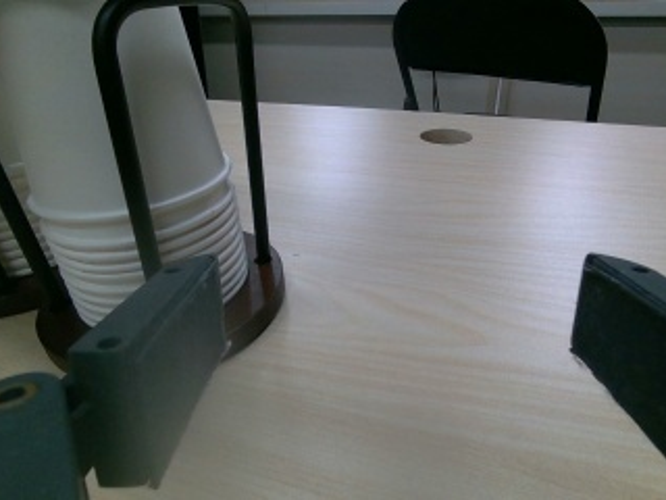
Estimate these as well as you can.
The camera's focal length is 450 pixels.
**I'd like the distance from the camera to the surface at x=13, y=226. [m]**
Its depth is about 0.183m.

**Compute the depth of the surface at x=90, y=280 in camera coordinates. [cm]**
Estimated at 17.4cm.

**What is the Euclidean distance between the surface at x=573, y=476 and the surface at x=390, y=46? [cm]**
Around 150.4cm.

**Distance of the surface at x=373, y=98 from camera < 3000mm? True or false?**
True

